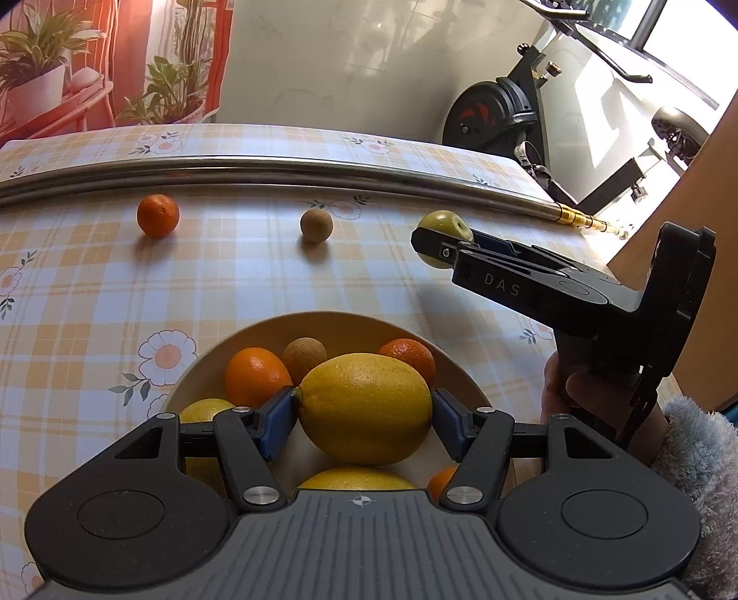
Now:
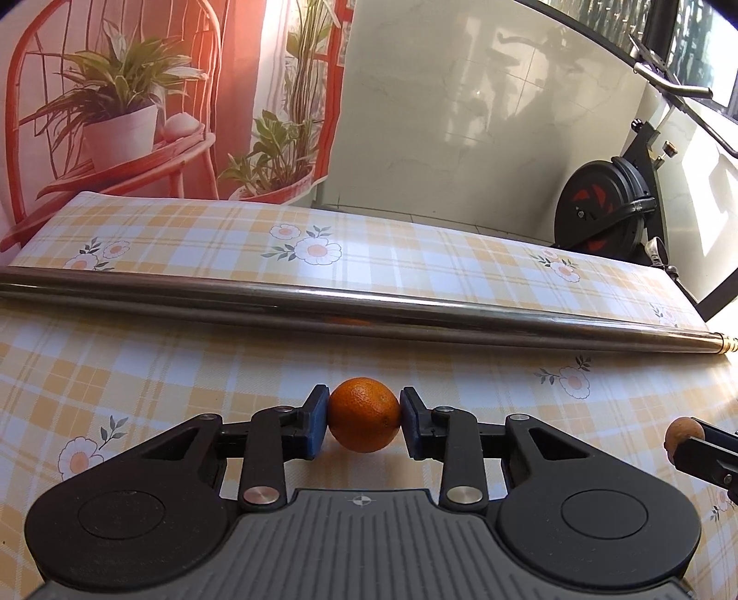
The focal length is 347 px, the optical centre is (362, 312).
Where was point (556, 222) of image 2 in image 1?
[444, 138]
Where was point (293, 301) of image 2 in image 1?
[134, 166]
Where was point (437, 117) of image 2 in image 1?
[323, 48]
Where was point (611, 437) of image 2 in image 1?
[377, 246]
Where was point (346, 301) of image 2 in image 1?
[165, 161]
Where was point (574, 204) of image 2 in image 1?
[460, 121]
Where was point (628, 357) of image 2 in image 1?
[421, 201]
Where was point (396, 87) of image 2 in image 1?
[285, 23]
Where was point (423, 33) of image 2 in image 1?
out of view
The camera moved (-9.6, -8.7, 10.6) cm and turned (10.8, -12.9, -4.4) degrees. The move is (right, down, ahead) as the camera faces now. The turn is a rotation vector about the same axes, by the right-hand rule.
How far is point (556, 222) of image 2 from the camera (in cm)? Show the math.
Same point in image 1: (444, 138)
Lens distortion: too large to triangulate
Depth ≈ 122.9 cm
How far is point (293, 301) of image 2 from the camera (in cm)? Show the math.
Same point in image 1: (134, 166)
Lens distortion: too large to triangulate
Depth ≈ 19.7 cm
